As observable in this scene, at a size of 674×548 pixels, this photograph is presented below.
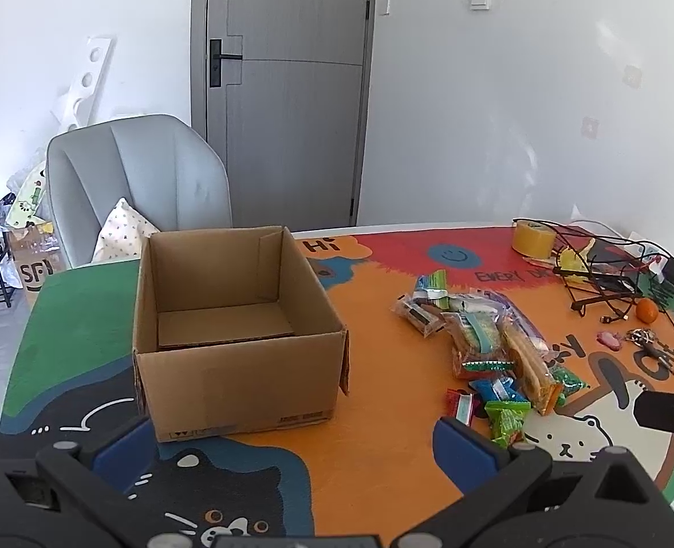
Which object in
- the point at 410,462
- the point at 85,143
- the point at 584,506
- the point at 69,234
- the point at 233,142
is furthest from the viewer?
the point at 233,142

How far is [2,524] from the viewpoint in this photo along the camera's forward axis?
0.147 ft

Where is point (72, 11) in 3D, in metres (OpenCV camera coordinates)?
(-1.102, -1.203, 1.340)

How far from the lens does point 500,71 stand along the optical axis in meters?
1.217

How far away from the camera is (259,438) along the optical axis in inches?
13.03

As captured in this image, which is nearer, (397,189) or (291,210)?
(397,189)

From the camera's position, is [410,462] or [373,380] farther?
[373,380]

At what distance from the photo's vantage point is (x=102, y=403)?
1.110 ft

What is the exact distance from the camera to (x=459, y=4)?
1.307 m

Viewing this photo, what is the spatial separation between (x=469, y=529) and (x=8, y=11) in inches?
87.22

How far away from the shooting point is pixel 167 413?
0.287m

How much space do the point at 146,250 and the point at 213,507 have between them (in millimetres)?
258

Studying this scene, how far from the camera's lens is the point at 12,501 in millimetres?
51

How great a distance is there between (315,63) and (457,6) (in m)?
0.808

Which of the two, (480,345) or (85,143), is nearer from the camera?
(480,345)

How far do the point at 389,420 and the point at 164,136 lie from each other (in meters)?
0.906

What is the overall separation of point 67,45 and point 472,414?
202.0 cm

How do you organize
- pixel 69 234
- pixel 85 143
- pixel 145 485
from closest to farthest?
pixel 145 485
pixel 69 234
pixel 85 143

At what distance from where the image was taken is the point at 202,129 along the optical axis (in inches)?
72.97

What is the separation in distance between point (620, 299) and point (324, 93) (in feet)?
5.743

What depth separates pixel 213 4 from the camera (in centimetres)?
159.3

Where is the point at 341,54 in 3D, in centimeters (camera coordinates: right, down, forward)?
(4.5, -110.2, 194.2)

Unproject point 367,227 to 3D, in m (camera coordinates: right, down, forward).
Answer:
(0.056, -0.084, 0.768)
